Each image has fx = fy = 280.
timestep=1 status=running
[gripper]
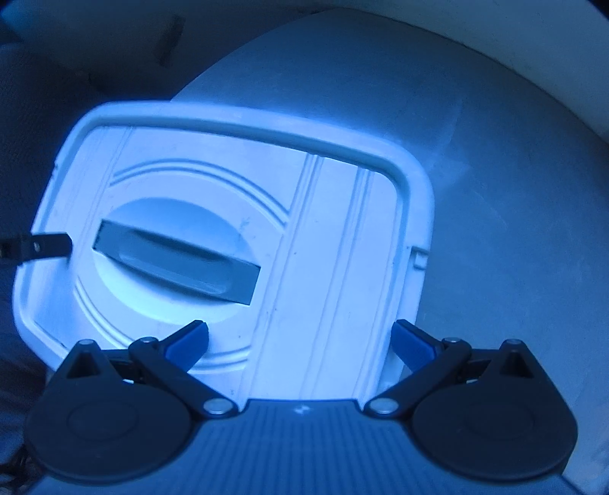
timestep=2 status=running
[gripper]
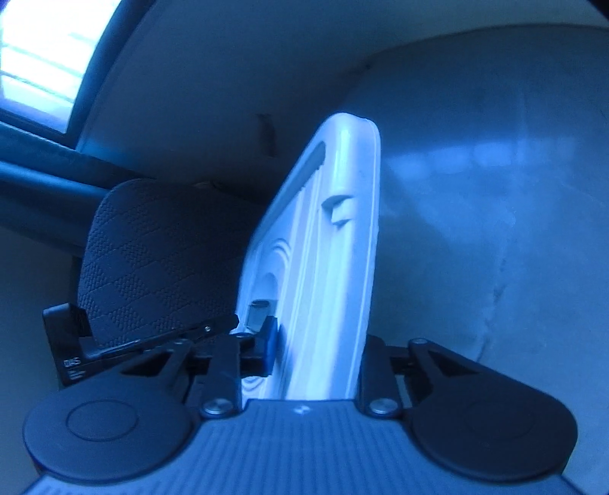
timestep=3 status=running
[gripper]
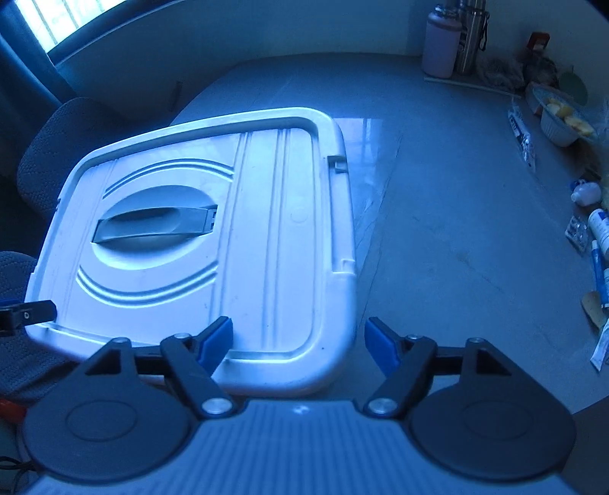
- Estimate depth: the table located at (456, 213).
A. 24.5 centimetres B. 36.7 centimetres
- B
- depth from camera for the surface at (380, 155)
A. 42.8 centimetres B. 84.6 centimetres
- A
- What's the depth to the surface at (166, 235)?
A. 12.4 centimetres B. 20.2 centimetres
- B
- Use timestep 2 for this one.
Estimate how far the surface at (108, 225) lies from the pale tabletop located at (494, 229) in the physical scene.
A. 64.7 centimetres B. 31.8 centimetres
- A
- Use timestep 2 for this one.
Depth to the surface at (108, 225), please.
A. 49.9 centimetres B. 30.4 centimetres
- A
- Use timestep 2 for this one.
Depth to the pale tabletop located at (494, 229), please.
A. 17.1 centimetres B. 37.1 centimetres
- A
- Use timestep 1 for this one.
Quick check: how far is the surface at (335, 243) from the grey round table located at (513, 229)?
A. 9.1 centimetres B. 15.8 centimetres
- B
